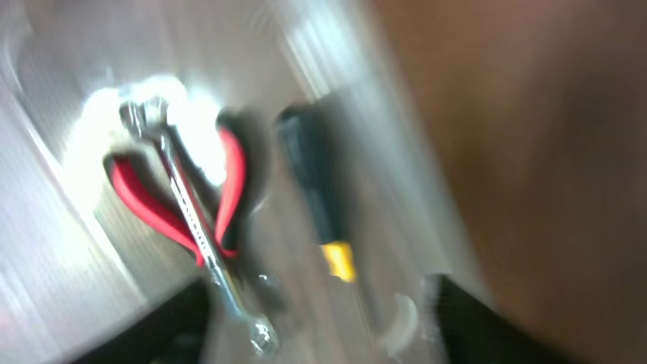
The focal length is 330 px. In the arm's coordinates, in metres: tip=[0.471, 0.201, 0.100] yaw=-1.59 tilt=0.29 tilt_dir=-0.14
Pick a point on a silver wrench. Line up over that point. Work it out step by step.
Silver wrench: at (147, 130)
Going straight down, the gripper lands at: (314, 215)
Offset right in the picture ~ -0.098 m
Offset up in the picture ~ 0.049 m
Picture right, in the arm's axes = (cos(yaw), sin(yaw)) = (cos(-1.59), sin(-1.59)) = (-0.019, -1.000)
Picture up, in the arm's axes = (-sin(yaw), cos(yaw)) = (1.000, -0.019)
Move = offset right * picture right + offset up * picture up = -0.098 * (-0.019, -1.000) + 0.049 * (1.000, -0.019) = (0.051, 0.097) m
New position = tip + move = (0.471, 0.201) + (0.051, 0.097) = (0.522, 0.298) m
Length of the move = sqrt(0.051**2 + 0.097**2) = 0.110 m
Lined up before moving (within 0.02 m)? 0.110 >= 0.02, so no
